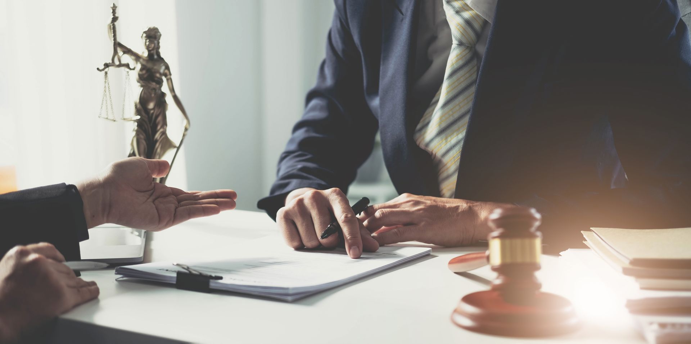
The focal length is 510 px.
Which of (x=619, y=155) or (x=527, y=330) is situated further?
(x=619, y=155)

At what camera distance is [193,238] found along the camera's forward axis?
110 cm

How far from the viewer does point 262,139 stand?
3.09m

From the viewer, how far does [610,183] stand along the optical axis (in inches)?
47.5

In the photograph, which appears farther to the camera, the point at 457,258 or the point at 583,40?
the point at 583,40

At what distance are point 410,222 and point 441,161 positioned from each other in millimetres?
347

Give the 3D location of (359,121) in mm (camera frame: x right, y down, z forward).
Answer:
(43, -155, 1566)

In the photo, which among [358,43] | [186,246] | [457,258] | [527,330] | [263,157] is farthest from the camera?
[263,157]

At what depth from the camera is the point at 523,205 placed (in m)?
0.95

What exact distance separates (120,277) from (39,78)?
4.29 feet

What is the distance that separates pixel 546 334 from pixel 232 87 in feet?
8.44

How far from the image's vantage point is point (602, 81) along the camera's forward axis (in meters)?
1.11

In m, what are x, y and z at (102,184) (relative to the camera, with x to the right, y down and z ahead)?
(-0.44, 0.02, 0.91)

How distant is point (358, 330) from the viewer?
0.50m

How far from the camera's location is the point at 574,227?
0.90 meters

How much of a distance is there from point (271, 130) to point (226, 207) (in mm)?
2110

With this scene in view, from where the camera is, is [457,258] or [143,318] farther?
[457,258]

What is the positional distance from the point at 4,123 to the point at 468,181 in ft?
4.83

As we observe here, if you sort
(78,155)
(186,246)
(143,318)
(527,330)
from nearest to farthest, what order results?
(527,330)
(143,318)
(186,246)
(78,155)

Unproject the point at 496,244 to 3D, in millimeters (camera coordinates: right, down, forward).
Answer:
(140, 67, 468)

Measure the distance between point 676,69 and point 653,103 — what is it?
8 centimetres

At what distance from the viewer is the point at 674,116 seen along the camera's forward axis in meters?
1.01

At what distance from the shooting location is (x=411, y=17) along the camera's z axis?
129cm
